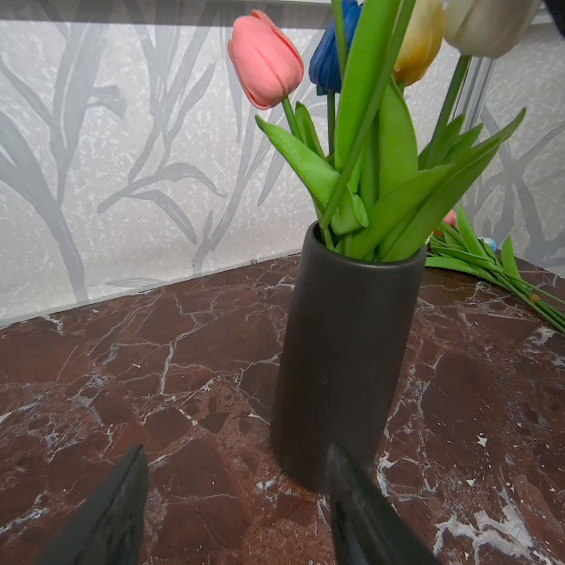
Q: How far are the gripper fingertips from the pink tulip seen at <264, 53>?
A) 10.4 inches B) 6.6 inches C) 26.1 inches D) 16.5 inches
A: B) 6.6 inches
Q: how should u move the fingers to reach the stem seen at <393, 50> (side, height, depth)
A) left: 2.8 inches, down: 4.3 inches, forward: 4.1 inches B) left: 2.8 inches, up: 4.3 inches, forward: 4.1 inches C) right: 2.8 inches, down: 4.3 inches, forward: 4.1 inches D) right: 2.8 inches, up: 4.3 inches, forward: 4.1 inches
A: D) right: 2.8 inches, up: 4.3 inches, forward: 4.1 inches
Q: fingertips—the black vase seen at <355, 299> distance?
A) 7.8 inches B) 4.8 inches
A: B) 4.8 inches
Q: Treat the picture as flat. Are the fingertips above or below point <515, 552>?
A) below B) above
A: B) above
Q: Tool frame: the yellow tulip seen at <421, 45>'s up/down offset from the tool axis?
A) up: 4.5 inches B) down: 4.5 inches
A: A) up: 4.5 inches
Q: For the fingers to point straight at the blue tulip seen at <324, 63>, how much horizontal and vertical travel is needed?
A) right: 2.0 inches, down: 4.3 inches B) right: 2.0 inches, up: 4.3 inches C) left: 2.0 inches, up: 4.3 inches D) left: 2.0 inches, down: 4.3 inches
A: B) right: 2.0 inches, up: 4.3 inches
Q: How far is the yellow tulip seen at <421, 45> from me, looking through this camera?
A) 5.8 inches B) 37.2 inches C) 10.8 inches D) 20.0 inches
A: A) 5.8 inches
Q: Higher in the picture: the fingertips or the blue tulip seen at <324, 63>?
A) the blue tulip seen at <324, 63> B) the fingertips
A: A) the blue tulip seen at <324, 63>
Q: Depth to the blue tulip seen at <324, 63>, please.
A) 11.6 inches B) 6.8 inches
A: B) 6.8 inches
